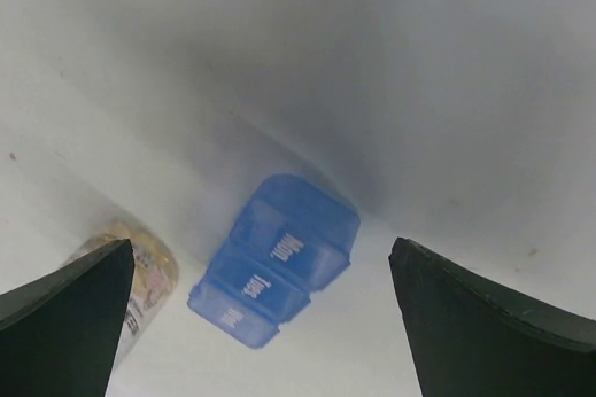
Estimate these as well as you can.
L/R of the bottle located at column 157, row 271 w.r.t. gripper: left
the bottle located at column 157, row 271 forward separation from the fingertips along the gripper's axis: 1.1 inches
